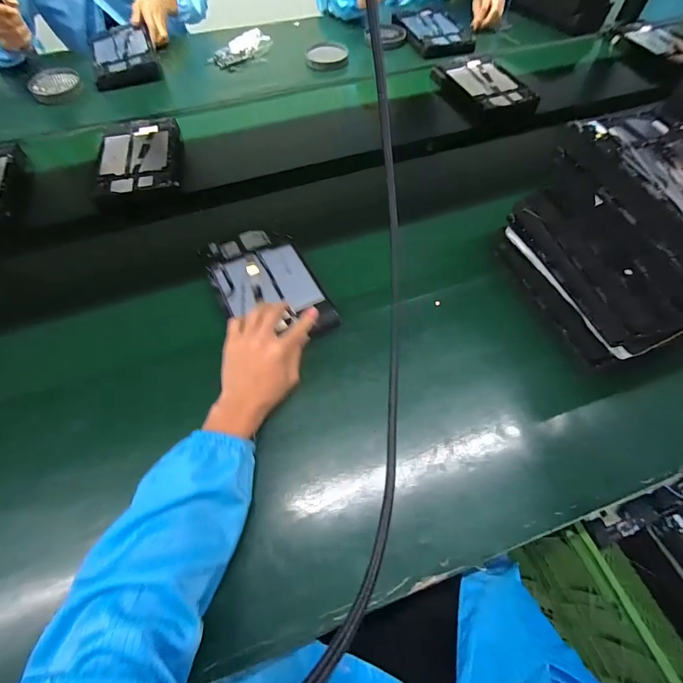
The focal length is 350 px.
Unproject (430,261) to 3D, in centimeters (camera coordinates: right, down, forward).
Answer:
(14.9, -13.4, 59.1)

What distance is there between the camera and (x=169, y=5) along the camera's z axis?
37.28 inches

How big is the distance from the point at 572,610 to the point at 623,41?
141.3 cm

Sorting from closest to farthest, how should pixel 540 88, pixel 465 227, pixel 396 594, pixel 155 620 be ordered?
pixel 155 620, pixel 396 594, pixel 465 227, pixel 540 88

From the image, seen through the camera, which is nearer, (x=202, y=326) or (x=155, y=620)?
(x=155, y=620)

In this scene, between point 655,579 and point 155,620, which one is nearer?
point 155,620

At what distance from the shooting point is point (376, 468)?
0.447m

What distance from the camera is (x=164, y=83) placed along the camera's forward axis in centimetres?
92.9

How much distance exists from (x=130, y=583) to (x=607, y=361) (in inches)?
23.30

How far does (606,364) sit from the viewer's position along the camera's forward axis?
0.476 meters

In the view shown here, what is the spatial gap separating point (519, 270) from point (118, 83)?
1035 mm

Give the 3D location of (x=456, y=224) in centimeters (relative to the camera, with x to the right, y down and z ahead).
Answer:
(18.5, -18.9, 57.3)

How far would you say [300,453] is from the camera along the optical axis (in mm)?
451

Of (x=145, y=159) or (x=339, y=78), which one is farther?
(x=339, y=78)

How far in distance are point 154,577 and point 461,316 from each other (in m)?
0.526

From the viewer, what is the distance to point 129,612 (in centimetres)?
29.8

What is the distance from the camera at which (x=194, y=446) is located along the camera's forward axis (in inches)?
15.23

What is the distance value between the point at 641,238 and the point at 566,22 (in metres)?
1.012

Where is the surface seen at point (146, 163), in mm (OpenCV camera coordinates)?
(-387, -353, 703)

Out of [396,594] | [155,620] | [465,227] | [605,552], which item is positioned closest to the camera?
[155,620]

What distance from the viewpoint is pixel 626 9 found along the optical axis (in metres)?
0.983

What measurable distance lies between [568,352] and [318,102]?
2.810ft

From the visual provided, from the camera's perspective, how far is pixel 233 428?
16.39 inches
